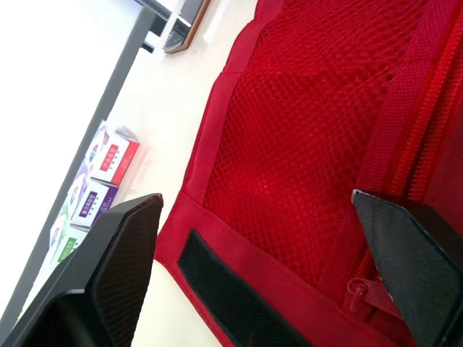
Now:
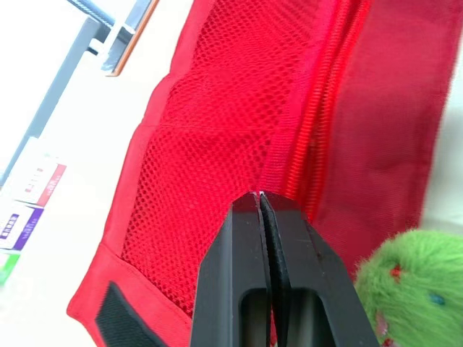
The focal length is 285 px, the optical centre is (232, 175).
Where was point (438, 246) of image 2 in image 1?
out of view
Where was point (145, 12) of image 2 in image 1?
out of view
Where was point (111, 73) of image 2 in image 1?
[177, 49]
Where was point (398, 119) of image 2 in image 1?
out of view
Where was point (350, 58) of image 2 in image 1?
out of view
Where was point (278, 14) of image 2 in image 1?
out of view
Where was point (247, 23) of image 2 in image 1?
out of view
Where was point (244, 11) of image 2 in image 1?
out of view
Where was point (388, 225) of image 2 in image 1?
out of view
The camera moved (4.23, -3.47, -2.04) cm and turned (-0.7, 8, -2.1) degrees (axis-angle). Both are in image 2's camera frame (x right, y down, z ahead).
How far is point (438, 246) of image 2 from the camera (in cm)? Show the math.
In image 1: out of view, so can't triangulate
Estimated depth ≈ 7.9 cm
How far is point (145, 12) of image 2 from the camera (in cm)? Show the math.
In image 1: out of view, so can't triangulate
Estimated depth ≈ 35.3 cm
